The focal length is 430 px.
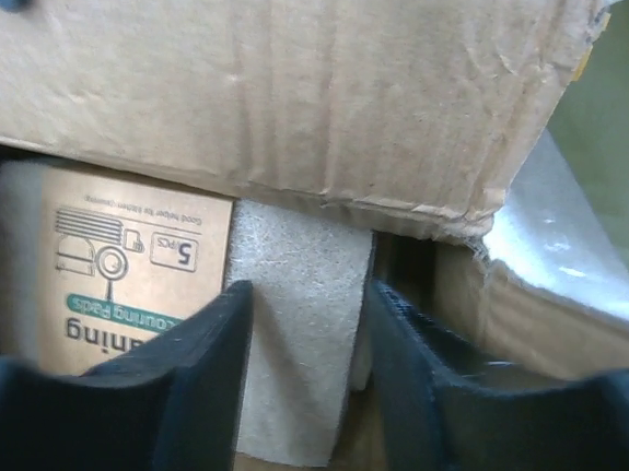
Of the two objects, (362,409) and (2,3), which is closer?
(2,3)

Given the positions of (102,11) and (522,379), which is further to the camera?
(102,11)

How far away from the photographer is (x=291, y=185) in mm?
113

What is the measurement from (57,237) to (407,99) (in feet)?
0.413

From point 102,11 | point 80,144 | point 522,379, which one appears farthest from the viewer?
point 80,144

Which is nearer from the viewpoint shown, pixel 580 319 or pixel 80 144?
pixel 580 319

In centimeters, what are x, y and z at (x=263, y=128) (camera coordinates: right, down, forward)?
(-1.2, -2.6, 10.3)

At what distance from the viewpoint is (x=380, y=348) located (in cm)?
12.4

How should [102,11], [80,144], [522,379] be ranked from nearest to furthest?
[522,379], [102,11], [80,144]

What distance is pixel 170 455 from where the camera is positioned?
0.065 m

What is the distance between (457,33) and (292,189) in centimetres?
5.4

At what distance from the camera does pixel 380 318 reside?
0.410 ft

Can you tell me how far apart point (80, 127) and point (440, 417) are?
0.111m

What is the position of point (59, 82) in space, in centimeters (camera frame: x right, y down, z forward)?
(-6.4, -3.8, 10.7)

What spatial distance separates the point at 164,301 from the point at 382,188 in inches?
3.40

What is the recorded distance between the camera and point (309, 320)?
0.486 feet

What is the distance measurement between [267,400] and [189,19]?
12.6 centimetres

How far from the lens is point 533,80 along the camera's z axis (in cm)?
7.9

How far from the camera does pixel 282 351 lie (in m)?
0.152

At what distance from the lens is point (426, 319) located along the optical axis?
4.33 inches

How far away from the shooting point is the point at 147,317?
0.488 feet

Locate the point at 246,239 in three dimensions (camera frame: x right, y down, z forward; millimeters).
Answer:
(-22, 1, 141)
